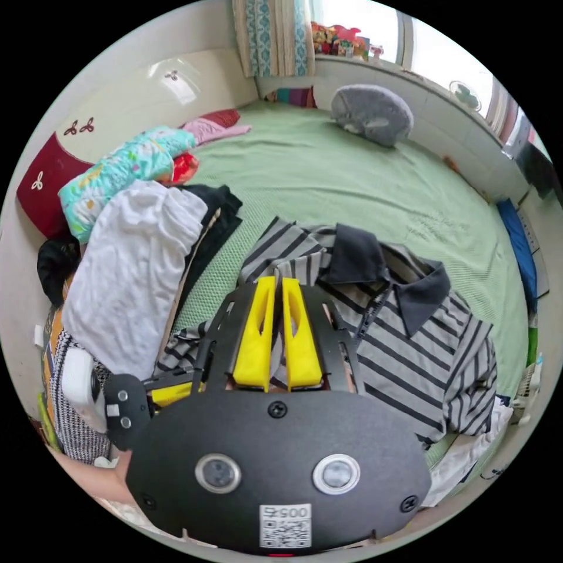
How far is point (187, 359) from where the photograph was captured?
0.227 metres

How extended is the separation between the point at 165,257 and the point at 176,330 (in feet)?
0.478

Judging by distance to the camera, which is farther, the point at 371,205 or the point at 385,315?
the point at 371,205

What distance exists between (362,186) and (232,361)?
0.478 metres

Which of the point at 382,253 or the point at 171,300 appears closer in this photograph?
the point at 171,300

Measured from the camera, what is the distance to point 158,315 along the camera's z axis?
19.9 centimetres

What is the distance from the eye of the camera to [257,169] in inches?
15.96

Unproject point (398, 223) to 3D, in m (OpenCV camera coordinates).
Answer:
(0.270, -0.137, 0.310)

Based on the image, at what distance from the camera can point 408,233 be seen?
0.298 meters

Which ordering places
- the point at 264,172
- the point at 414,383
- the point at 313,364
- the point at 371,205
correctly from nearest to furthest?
the point at 313,364 < the point at 414,383 < the point at 371,205 < the point at 264,172

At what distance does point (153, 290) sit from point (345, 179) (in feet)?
1.598

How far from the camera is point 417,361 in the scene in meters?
0.196

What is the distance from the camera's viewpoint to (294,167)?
40.0 cm

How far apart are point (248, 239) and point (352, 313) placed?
22.7cm

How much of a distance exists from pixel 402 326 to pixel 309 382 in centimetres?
25.8

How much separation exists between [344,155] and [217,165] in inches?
16.75

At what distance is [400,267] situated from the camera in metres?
0.238

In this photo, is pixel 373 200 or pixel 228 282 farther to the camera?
pixel 373 200

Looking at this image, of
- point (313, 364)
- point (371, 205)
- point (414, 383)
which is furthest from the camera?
point (371, 205)

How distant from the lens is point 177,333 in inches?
8.70

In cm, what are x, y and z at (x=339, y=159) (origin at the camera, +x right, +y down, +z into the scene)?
(18.4, -39.1, 42.4)

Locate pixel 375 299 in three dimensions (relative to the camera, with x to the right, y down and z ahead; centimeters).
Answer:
(15.3, 2.9, 24.0)

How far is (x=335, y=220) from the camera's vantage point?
31.3 cm
